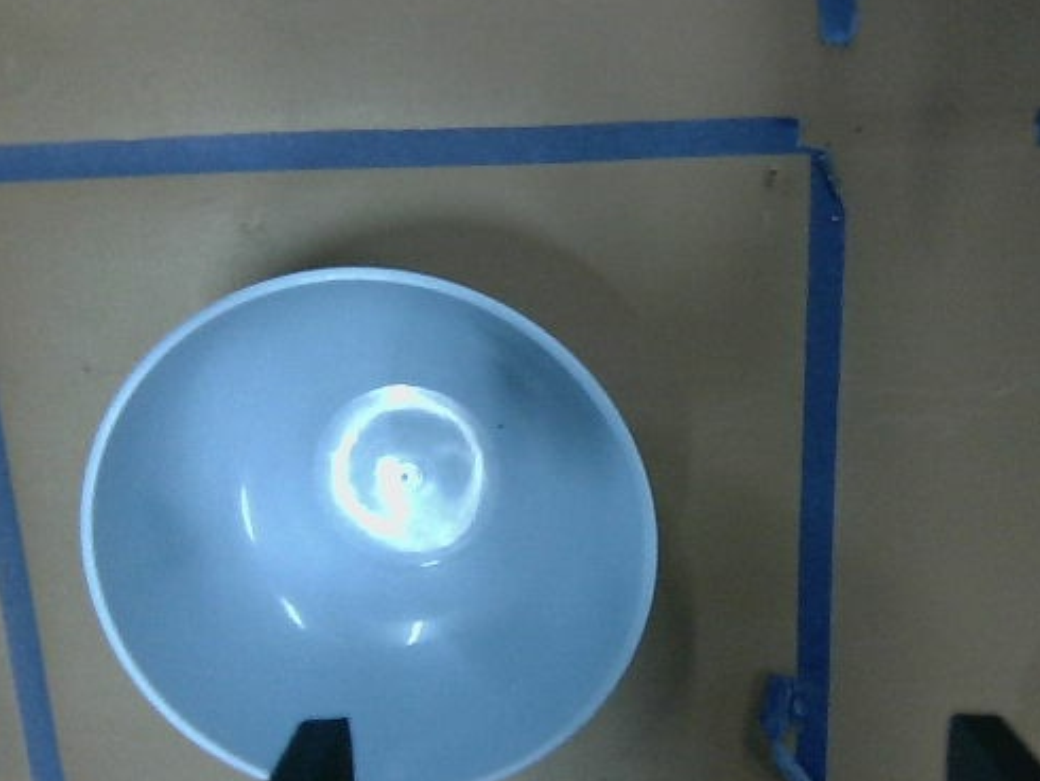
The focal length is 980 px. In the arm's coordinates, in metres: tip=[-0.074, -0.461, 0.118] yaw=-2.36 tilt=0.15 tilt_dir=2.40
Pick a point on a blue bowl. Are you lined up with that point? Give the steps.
Blue bowl: at (368, 501)
Going straight down, the gripper lands at: (626, 527)
Gap right in the image ≈ -0.073 m
Gap up in the image ≈ -0.009 m, after correcting for the viewing angle (in raw pixels, the point is above the landing spot)
Image right, in the arm's axes = (cos(yaw), sin(yaw)) = (cos(-2.36), sin(-2.36)) = (-0.710, -0.704)
Image up, in the arm's axes = (-sin(yaw), cos(yaw)) = (0.704, -0.710)
Move = gap right * image right + gap up * image up = -0.073 * (-0.710, -0.704) + (-0.009) * (0.704, -0.710) = (0.045, 0.058) m
New position = tip + move = (-0.074, -0.461) + (0.045, 0.058) = (-0.029, -0.403) m
Distance to move = sqrt(0.045^2 + 0.058^2) = 0.073 m
Lined up (within 0.02 m)? 0.073 >= 0.02, so no
